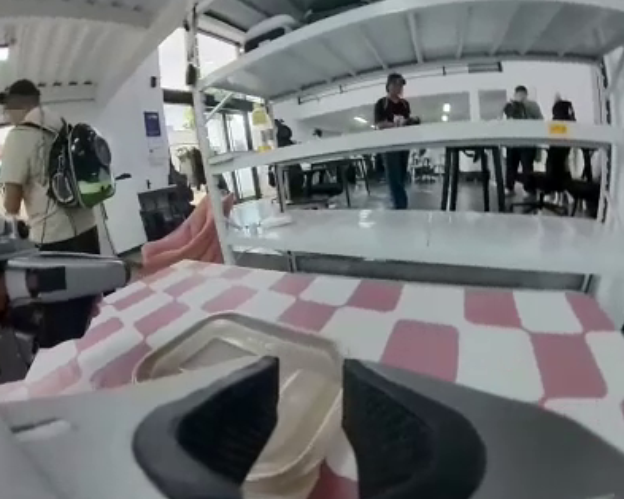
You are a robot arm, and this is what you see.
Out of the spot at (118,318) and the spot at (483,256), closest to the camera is the spot at (118,318).
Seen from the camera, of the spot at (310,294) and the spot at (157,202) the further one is the spot at (157,202).
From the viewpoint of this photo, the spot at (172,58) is 3.74 m away.
